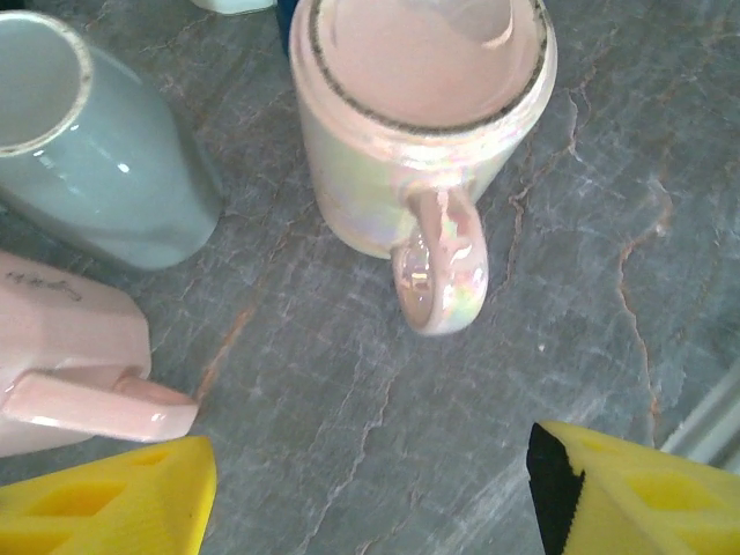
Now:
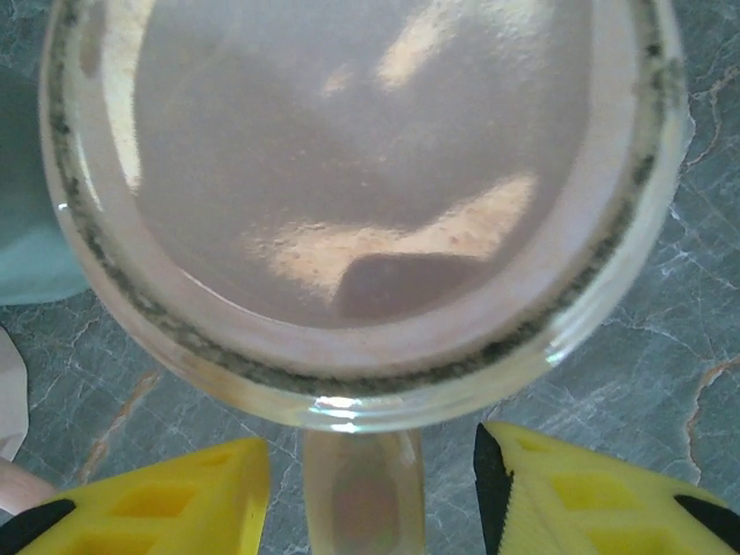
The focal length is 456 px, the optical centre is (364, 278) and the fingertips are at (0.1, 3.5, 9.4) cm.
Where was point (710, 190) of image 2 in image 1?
[595, 142]
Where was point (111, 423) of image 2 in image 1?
[217, 352]
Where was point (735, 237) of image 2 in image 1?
[617, 168]
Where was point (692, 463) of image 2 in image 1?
[628, 311]
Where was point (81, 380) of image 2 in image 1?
[190, 324]
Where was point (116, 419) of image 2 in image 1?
[221, 348]
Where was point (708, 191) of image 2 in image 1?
[594, 142]
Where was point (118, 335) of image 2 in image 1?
[216, 286]
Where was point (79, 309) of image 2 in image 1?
[185, 271]
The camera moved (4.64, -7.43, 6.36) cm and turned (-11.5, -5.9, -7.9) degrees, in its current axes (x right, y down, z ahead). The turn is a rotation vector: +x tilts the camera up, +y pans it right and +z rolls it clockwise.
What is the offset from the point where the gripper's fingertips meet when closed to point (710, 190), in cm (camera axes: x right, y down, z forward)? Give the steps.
Match in image 1: (595, 142)
Lens distortion: small
With the camera's turn undone = (595, 142) rotated by (11.5, 5.9, 7.9) degrees = (706, 65)
Shift in y = 65 - 190 = -125 px
Pixels from centre = 65 - 278 = -213 px
Depth = (focal length * move down - pixels from centre * move ahead) / shift = (456 * (-7.43) - (-213) * 6.36) / (-125) = (-3388.08 - (-1354.68)) / (-125) = -2033.4 / (-125) = 16.3 cm
Right of the camera = (x - centre x) * depth / focal length = (710 - 364) * 16.3 / 456 = 12.4 cm
Down from the camera = (y - centre y) * depth / focal length = (190 - 278) * 16.3 / 456 = -3.1 cm
From the fingertips = (right, down, depth) - fingertips = (12.4, -3.1, 16.3) - (0.1, 3.5, 9.4) = (12.3, -6.6, 6.9) cm
Would the fingertips close on that exact spot? no
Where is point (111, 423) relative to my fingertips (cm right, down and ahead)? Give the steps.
Match in image 1: (217, 352)
Lens distortion: small
With the camera's turn undone = (217, 352) rotated by (11.5, 5.9, 7.9) degrees = (266, 242)
Shift in y = 242 - 423 = -181 px
Pixels from centre = 242 - 278 = -36 px
Depth = (focal length * move down - pixels from centre * move ahead) / shift = (456 * (-7.43) - (-36) * 6.36) / (-181) = (-3388.08 - (-228.96)) / (-181) = -3159.12 / (-181) = 17.5 cm
Right of the camera = (x - centre x) * depth / focal length = (111 - 364) * 17.5 / 456 = -9.7 cm
Down from the camera = (y - centre y) * depth / focal length = (423 - 278) * 17.5 / 456 = 5.6 cm
From the fingertips = (right, down, depth) - fingertips = (-9.7, 5.6, 17.5) - (0.1, 3.5, 9.4) = (-9.8, 2.1, 8.1) cm
Would the fingertips close on that exact spot? no
